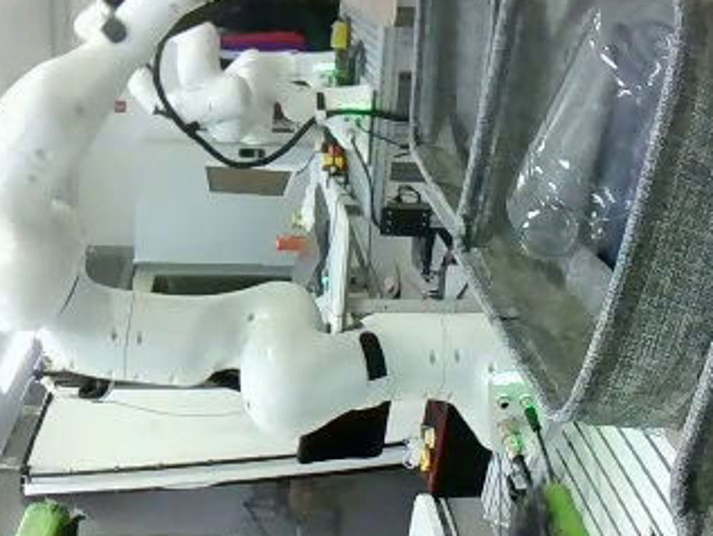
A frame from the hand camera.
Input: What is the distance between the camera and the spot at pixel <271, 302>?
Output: roughly 941 millimeters
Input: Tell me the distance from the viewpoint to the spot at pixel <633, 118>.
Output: roughly 539 millimeters
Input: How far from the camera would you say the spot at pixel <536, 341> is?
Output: roughly 476 millimeters
